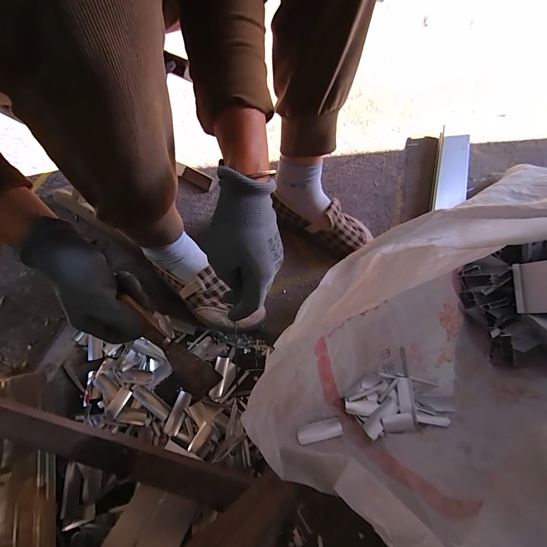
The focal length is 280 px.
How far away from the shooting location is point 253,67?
0.910ft

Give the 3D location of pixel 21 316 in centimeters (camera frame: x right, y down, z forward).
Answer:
(-46.2, 8.0, 49.7)

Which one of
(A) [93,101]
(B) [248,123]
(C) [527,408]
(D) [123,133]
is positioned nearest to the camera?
(A) [93,101]

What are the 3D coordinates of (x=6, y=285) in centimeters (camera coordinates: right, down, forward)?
(-51.1, 2.5, 51.8)

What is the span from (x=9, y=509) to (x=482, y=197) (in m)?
0.807

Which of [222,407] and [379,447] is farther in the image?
[222,407]

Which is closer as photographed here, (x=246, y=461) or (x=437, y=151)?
(x=246, y=461)

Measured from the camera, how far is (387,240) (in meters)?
0.137

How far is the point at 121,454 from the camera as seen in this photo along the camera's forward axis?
30.1 cm

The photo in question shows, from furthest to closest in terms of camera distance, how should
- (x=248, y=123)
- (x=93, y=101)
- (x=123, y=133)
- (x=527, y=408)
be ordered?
(x=527, y=408) → (x=248, y=123) → (x=123, y=133) → (x=93, y=101)

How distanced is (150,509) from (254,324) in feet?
0.892

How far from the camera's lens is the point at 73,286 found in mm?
282

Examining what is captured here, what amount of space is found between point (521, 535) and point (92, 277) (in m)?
0.419

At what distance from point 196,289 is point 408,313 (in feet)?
1.107

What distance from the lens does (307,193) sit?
52.3 cm

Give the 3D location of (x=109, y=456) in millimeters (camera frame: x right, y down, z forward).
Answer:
(-183, 205, 300)

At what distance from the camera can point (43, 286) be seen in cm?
51.9

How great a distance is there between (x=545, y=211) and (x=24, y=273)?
0.718 m

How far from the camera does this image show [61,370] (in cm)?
44.8

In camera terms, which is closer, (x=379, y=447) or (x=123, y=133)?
(x=123, y=133)

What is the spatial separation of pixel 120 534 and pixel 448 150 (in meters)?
0.942

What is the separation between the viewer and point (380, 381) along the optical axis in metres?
0.421

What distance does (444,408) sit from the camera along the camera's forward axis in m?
0.433
